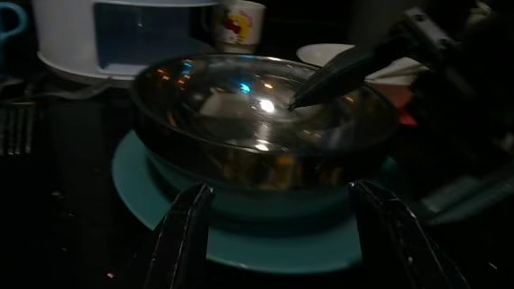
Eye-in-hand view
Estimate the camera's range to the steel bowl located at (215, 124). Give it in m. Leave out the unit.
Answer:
0.251
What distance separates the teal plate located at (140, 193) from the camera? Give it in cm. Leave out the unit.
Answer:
22.9
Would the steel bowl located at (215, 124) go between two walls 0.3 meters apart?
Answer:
yes
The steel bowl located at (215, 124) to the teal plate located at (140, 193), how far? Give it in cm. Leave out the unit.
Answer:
6.6
